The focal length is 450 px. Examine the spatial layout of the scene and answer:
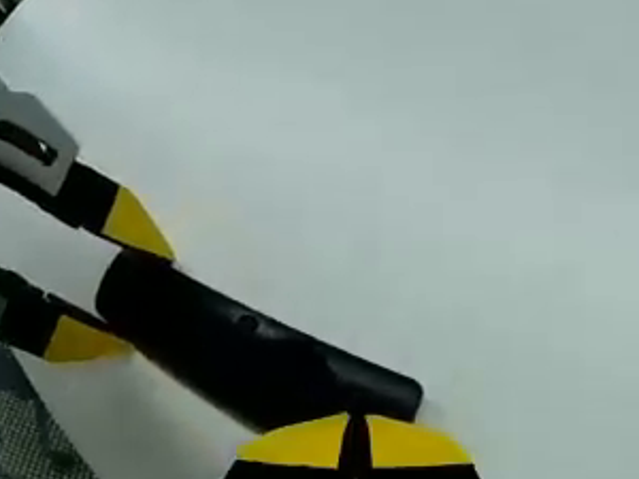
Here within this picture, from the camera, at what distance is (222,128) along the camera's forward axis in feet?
0.750

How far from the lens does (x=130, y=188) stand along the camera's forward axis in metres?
0.238

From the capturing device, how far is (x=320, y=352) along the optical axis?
15.1 cm

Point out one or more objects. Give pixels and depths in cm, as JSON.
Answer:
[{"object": "remote", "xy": [237, 348], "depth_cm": 16.3}]

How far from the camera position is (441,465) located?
3.20 inches

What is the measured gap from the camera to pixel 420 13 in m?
0.212

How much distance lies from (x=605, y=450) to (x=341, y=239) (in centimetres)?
12.7

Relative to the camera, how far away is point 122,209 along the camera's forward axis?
16.6 cm

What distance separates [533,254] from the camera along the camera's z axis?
148mm

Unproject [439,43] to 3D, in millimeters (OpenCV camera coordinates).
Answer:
(58, -96, 199)

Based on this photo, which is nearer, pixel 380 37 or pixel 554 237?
pixel 554 237

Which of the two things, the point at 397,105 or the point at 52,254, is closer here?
the point at 397,105

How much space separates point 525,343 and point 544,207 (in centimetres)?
5.2

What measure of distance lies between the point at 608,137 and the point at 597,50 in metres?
0.051

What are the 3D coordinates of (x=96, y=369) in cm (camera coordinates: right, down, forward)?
(-11.1, 6.6, 19.9)

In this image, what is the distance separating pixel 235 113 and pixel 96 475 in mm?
199

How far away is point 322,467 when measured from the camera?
0.268ft
